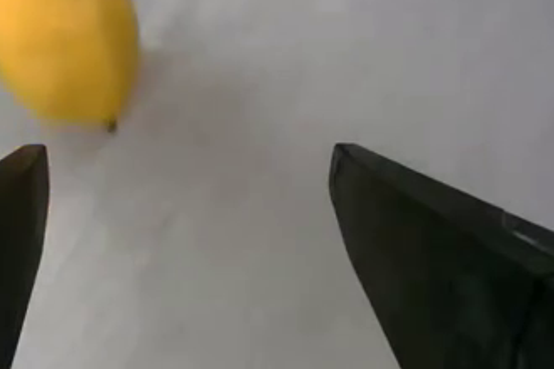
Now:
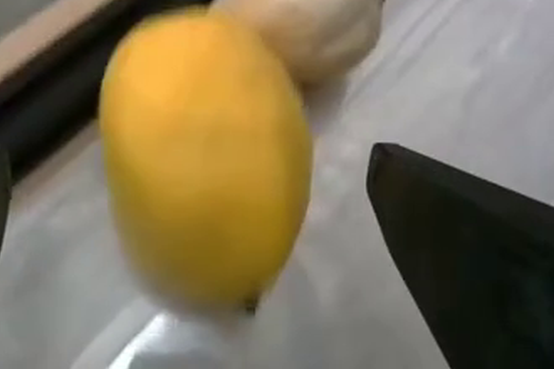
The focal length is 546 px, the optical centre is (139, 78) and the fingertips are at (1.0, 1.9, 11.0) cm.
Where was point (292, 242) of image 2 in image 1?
[132, 79]
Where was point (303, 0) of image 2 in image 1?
out of view
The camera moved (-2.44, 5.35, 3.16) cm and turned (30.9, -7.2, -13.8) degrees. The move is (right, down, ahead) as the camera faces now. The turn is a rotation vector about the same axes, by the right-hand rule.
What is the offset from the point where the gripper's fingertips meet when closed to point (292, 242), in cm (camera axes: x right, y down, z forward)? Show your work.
In image 1: (132, 79)
Lens distortion: small
Without the rotation = (132, 79) rotated by (-30.9, 7.2, 13.8) degrees = (166, 412)
Shift in y = 412 - 242 = 170 px
Pixels from centre = 412 - 78 = 334 px
Depth = (focal length * move down - pixels from centre * move ahead) / shift = (546 * 5.35 - 334 * 3.16) / 170 = (2921.1 - 1055.44) / 170 = 1865.66 / 170 = 11.0 cm
Right of the camera = (x - centre x) * depth / focal length = (292 - 139) * 11.0 / 546 = 3.1 cm
Down from the camera = (y - centre y) * depth / focal length = (242 - 78) * 11.0 / 546 = 3.3 cm
From the fingertips = (right, down, depth) - fingertips = (3.1, 3.3, 11.0) - (1.0, 1.9, 11.0) = (2.1, 1.4, 0.0) cm
Would closing now pinch that exact spot? maybe
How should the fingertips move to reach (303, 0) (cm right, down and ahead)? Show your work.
In image 1: out of view, so can't triangulate
Estimated depth ≈ 13.1 cm
Right of the camera = (x - centre x) * depth / focal length = (303 - 139) * 13.1 / 546 = 3.9 cm
Down from the camera = (y - centre y) * depth / focal length = (0 - 78) * 13.1 / 546 = -1.9 cm
From the fingertips = (right, down, depth) - fingertips = (3.9, -1.9, 13.1) - (1.0, 1.9, 11.0) = (2.9, -3.8, 2.1) cm
Would closing now pinch that exact spot? no
